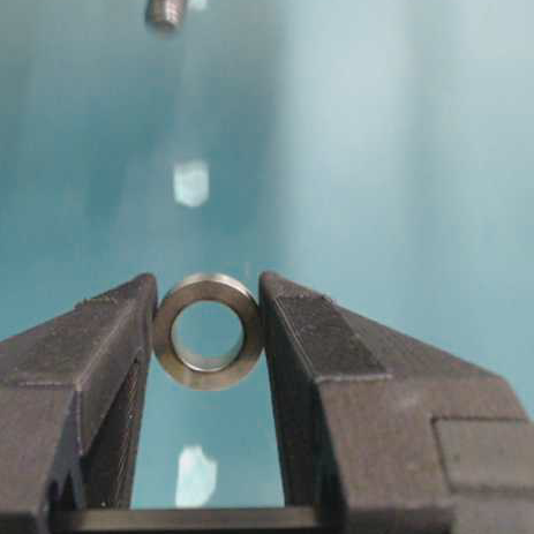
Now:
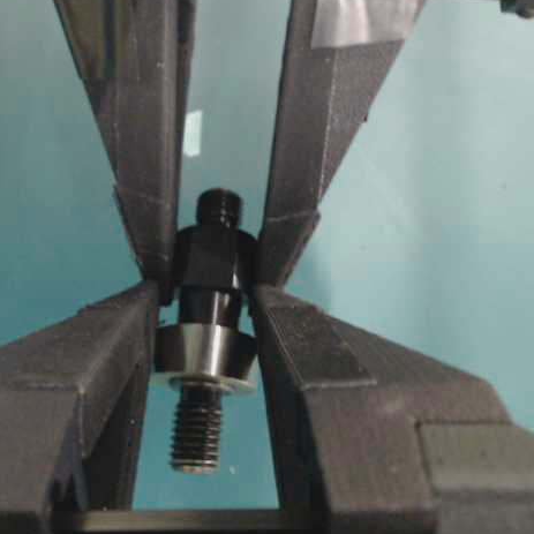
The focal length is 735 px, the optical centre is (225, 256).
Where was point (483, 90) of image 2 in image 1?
out of view
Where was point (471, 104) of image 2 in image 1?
out of view
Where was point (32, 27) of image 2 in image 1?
out of view
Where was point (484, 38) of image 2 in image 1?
out of view
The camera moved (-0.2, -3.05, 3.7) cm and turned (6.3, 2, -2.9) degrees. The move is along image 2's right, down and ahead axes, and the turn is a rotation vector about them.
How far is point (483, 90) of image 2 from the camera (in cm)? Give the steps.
Same point in image 1: out of view, so can't triangulate
Depth by eye ≈ 27.7 cm
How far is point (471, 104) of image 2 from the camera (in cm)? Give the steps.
Same point in image 1: out of view, so can't triangulate
Depth by eye ≈ 27.4 cm
